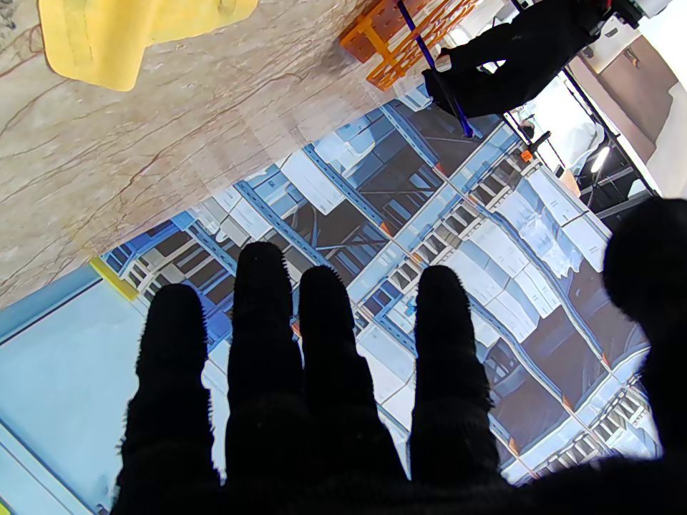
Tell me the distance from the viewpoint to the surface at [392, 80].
46.0cm.
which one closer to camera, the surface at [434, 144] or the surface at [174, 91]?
The surface at [174, 91].
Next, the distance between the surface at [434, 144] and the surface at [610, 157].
480.3cm.
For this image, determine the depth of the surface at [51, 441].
37.8cm.
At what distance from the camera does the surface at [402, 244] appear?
67.2cm.
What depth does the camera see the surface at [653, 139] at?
211.1cm.
